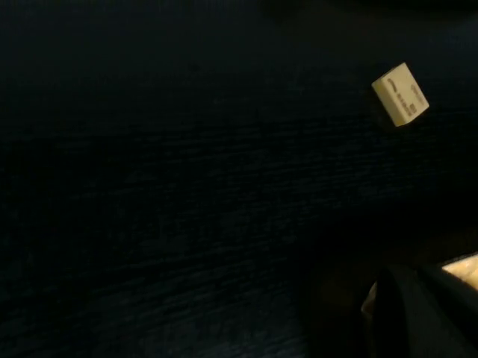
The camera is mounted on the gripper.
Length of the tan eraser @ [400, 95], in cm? Roughly 3.4 cm.
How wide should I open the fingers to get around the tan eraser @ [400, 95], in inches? Roughly 0.9 in.
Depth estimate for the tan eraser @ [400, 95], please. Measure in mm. Roughly 283 mm.
